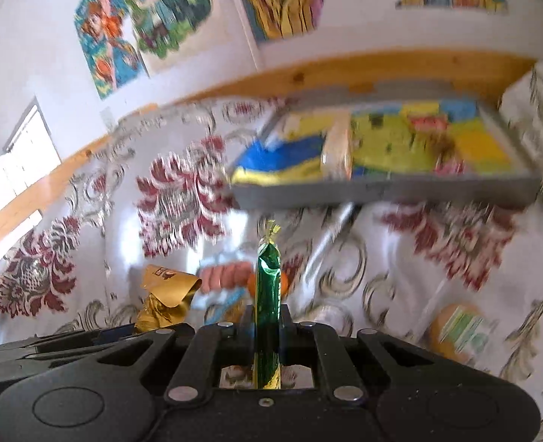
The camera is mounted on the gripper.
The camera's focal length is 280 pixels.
Q1. Depth of point (199, 129) from the viewer (mm)? Digits only.
A1. 422

Q2. Which one's further back, point (321, 126) or the shallow grey tray @ (383, 190)?
A2. point (321, 126)

